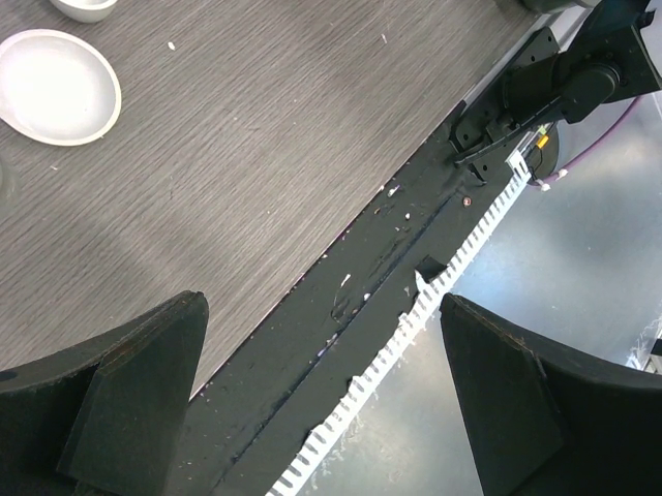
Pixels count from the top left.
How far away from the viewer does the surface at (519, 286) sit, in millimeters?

467

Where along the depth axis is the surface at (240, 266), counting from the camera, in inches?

12.3

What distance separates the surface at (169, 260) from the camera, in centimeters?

28.7

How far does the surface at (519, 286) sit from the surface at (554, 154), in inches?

6.7

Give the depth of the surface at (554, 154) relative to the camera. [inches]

19.3

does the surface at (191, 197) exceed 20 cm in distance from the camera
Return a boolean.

True

